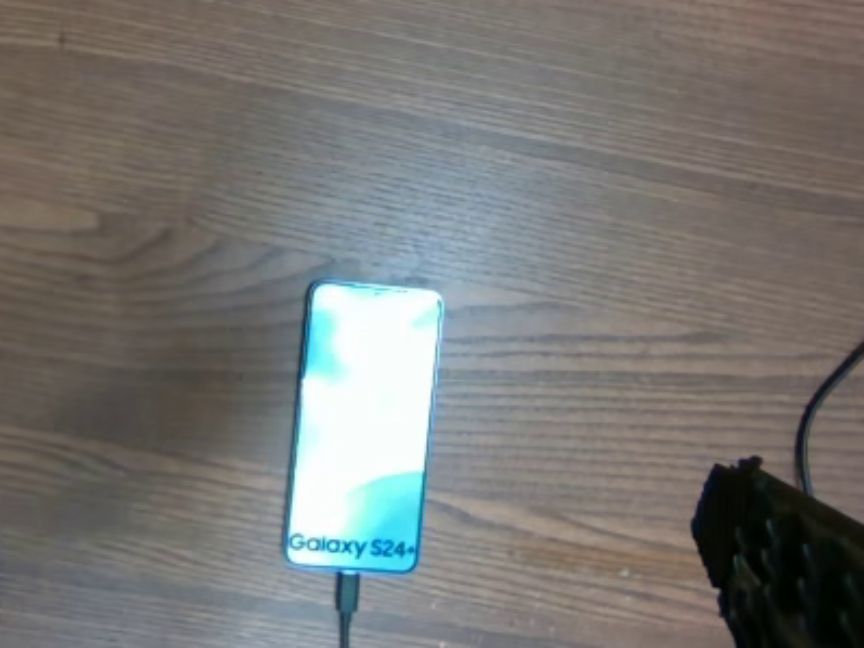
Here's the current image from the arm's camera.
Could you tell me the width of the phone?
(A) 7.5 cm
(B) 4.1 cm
(A)
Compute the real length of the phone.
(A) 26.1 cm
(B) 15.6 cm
(B)
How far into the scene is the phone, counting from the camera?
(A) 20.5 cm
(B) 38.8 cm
(B)
